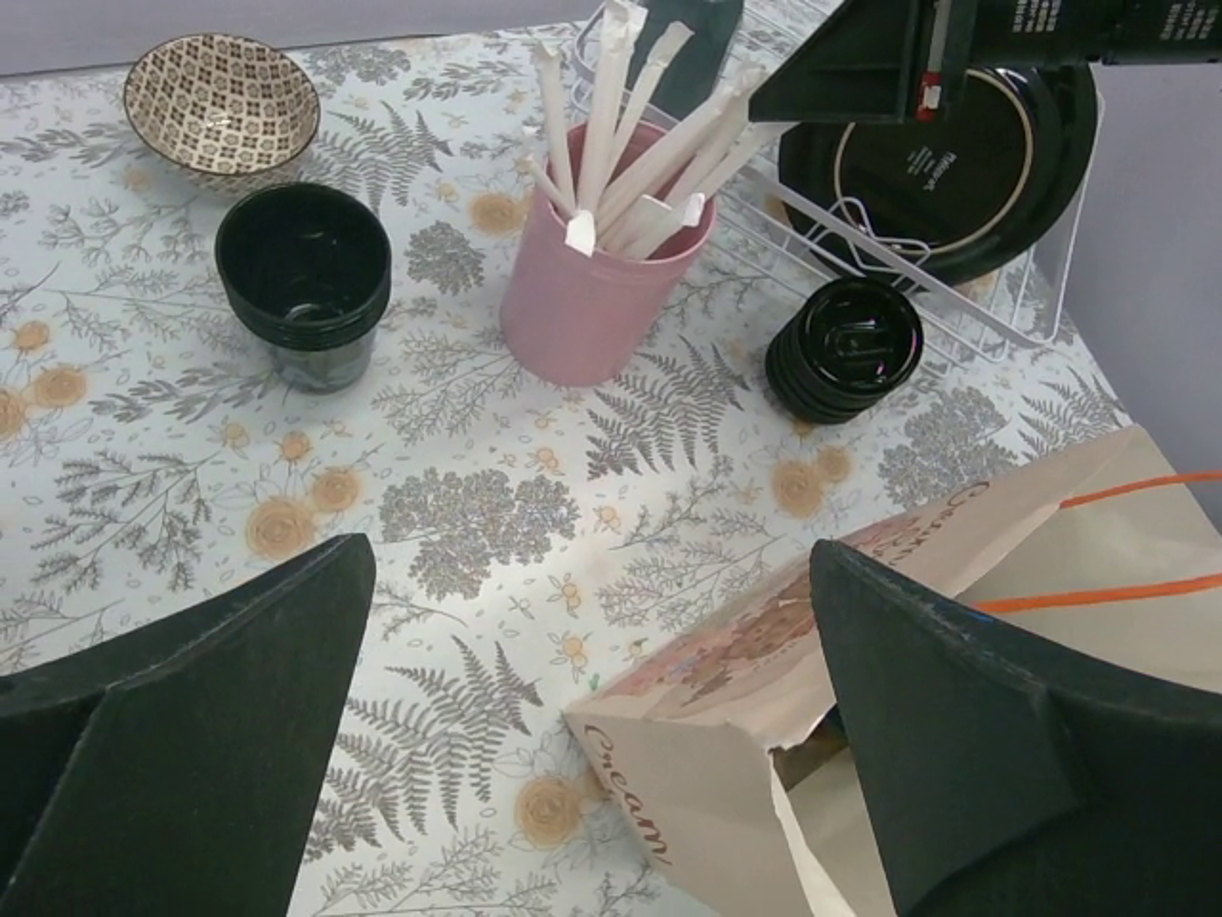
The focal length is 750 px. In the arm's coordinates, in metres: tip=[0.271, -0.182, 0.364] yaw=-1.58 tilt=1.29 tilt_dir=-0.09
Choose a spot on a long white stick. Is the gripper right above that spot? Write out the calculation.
Long white stick: at (545, 58)
Spot straight below the gripper: (431, 703)
Gap right in the picture ≈ 0.009 m
Gap up in the picture ≈ 0.293 m
Picture right, in the arm's axes = (cos(yaw), sin(yaw)) = (cos(-1.58), sin(-1.58)) = (-0.009, -1.000)
Picture up, in the arm's axes = (-sin(yaw), cos(yaw)) = (1.000, -0.009)
Move = gap right · picture right + gap up · picture up = 0.009 · (-0.009, -1.000) + 0.293 · (1.000, -0.009) = (0.293, -0.012) m
Goal = tip + move = (0.271, -0.182) + (0.293, -0.012) = (0.564, -0.194) m
Distance to move = √(0.293² + (-0.012)²) = 0.293 m
Lined up (within 0.02 m)? 0.293 ≥ 0.02, so no
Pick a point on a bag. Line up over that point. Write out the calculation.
Bag: at (1093, 530)
Spot straight below the gripper: (431, 703)
Gap right in the picture ≈ 0.270 m
Gap up in the picture ≈ 0.064 m
Picture right, in the arm's axes = (cos(yaw), sin(yaw)) = (cos(-1.58), sin(-1.58)) = (-0.009, -1.000)
Picture up, in the arm's axes = (-sin(yaw), cos(yaw)) = (1.000, -0.009)
Move = gap right · picture right + gap up · picture up = 0.270 · (-0.009, -1.000) + 0.064 · (1.000, -0.009) = (0.062, -0.271) m
Goal = tip + move = (0.271, -0.182) + (0.062, -0.271) = (0.333, -0.453) m
Distance to move = √(0.062² + (-0.271)²) = 0.278 m
Lined up before moving (within 0.02 m)? 0.278 ≥ 0.02, so no
